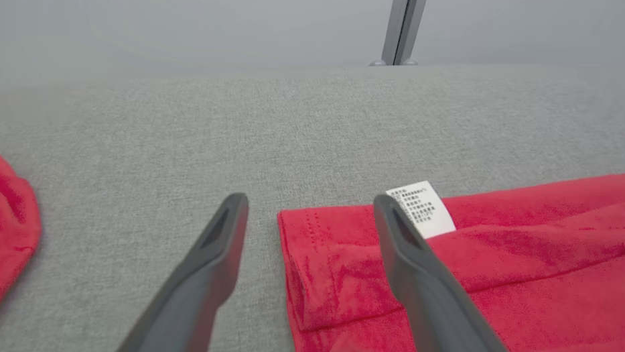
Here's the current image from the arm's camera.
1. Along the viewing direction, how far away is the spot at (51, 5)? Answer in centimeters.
51.4 centimeters, roughly.
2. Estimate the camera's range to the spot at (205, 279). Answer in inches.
The spot at (205, 279) sits about 2.9 inches away.
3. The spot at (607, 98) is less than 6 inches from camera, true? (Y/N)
N.
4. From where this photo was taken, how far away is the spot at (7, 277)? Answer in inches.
Its depth is about 5.8 inches.
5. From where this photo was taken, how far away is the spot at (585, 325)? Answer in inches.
Its depth is about 5.6 inches.
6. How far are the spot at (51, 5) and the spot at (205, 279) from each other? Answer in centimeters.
Around 65.3 centimeters.
